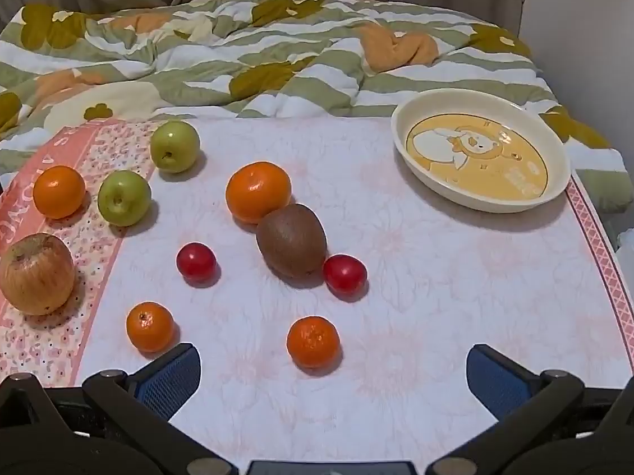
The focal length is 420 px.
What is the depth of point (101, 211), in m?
0.349
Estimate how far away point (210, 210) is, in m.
0.390
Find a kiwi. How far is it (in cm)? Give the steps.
Location: (291, 239)
Edge pixels: (277, 209), (307, 275)
Span in the image = √((307 − 277)² + (275 − 209)²) = 72 px
Actual span ≈ 5.8 cm
Distance = focal length × actual span ÷ span in the image = 420 × 5.8 ÷ 72 = 33.8 cm
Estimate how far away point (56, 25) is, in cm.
90.7
